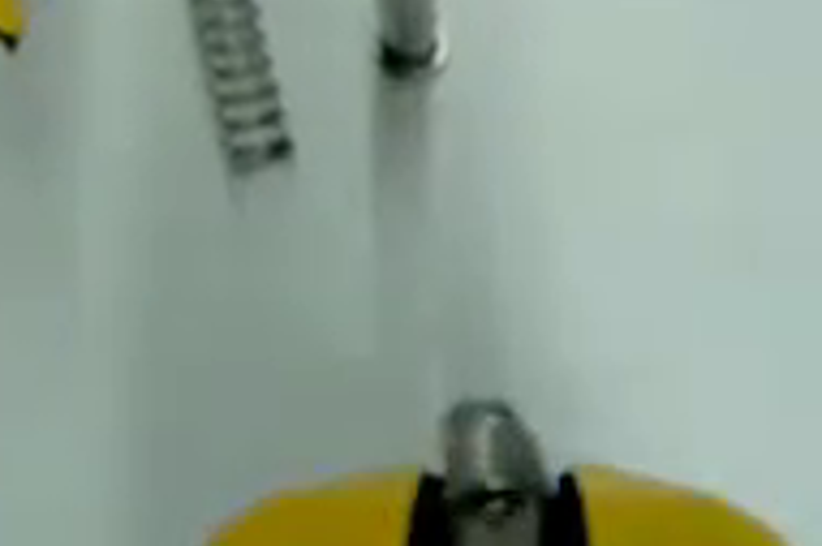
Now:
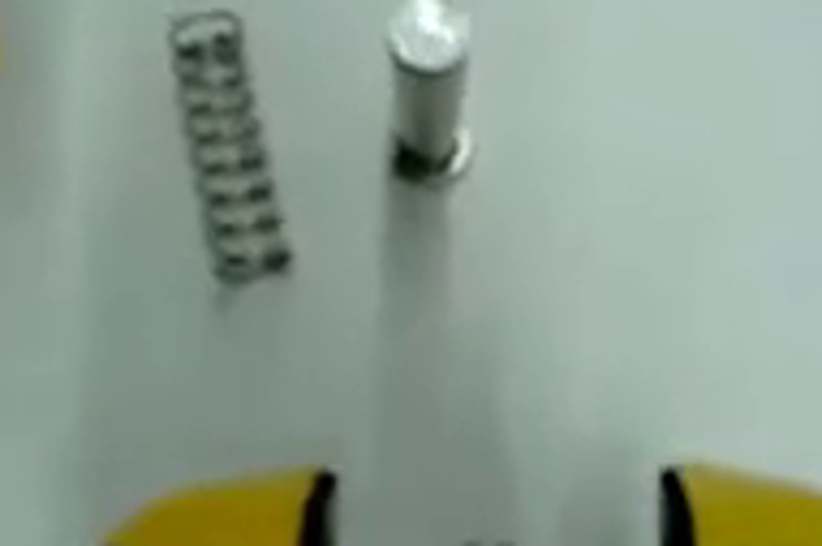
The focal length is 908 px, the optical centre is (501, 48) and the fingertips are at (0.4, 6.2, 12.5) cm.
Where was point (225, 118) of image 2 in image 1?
[233, 30]
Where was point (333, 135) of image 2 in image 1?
[328, 39]
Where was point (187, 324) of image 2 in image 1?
[204, 219]
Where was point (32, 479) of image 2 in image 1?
[80, 410]
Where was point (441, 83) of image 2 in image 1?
out of view
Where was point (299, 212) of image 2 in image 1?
[298, 106]
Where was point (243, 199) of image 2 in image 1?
[249, 99]
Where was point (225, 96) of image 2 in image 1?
[233, 11]
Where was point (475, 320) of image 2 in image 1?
[461, 203]
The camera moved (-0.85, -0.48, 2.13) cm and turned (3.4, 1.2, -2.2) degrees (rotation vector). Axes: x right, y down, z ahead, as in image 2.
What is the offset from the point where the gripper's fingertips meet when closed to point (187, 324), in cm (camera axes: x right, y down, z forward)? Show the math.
In image 1: (204, 219)
Lens distortion: too large to triangulate
Estimated depth ≈ 16.2 cm
Right of the camera ≈ -6.1 cm
Down from the camera ≈ 5.3 cm
Offset = (right, down, depth) − fingertips = (-6.1, 5.3, 16.2) − (0.4, 6.2, 12.5) = (-6.5, -0.9, 3.7) cm
If I closed now, would that point be between the fingertips? no
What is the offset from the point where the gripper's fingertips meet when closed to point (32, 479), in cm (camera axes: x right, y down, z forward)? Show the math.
In image 1: (80, 410)
Lens distortion: too large to triangulate
Estimated depth ≈ 14.6 cm
Right of the camera ≈ -9.2 cm
Down from the camera ≈ 8.4 cm
Offset = (right, down, depth) − fingertips = (-9.2, 8.4, 14.6) − (0.4, 6.2, 12.5) = (-9.6, 2.2, 2.1) cm
If I closed now, would that point be between the fingertips? no
